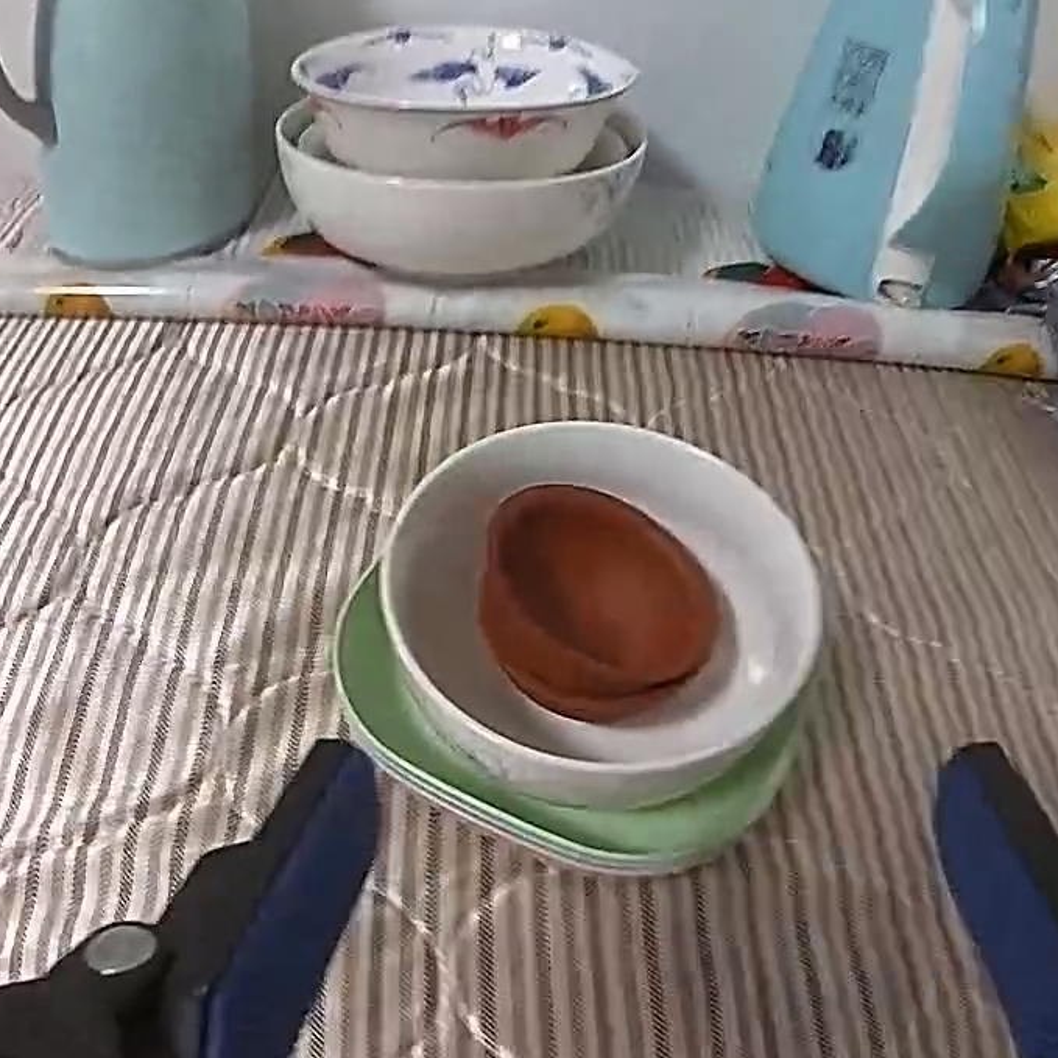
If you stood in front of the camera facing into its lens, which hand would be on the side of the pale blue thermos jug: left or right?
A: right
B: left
A
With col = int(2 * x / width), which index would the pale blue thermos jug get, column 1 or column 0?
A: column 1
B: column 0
B
